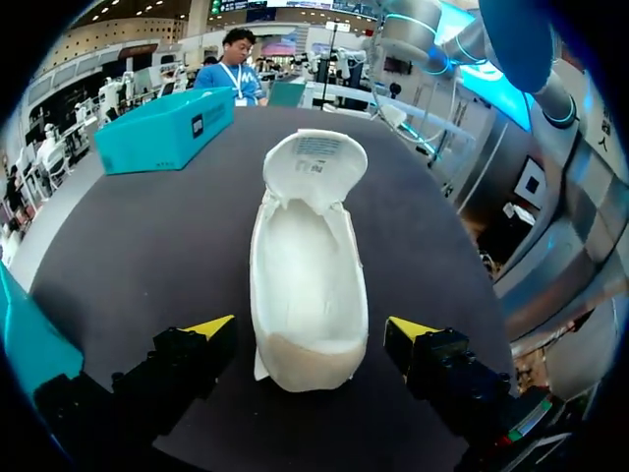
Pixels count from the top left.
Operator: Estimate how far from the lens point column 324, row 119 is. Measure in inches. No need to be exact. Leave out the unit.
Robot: 29
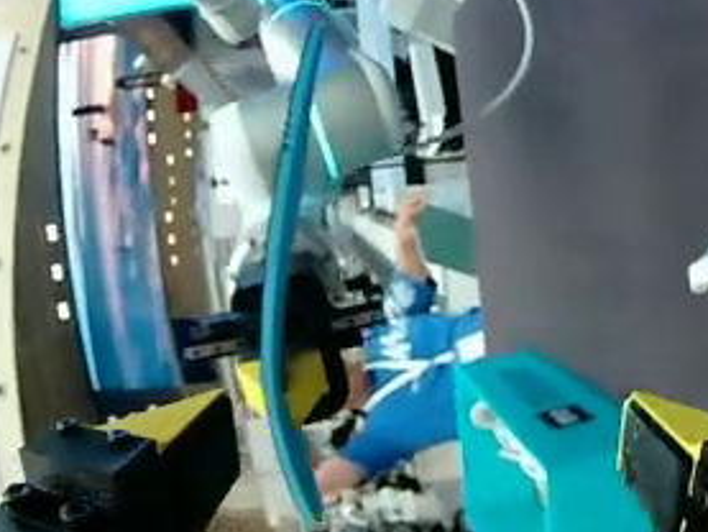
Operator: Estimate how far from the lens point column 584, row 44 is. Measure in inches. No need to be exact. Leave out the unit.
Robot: 21
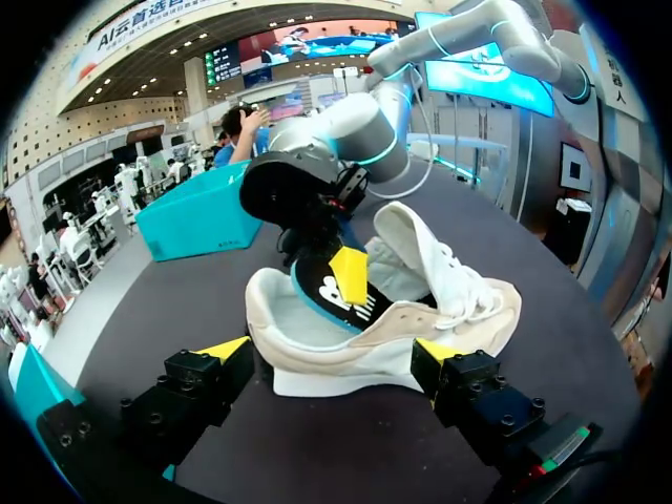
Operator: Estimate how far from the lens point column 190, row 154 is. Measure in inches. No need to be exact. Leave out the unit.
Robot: 213
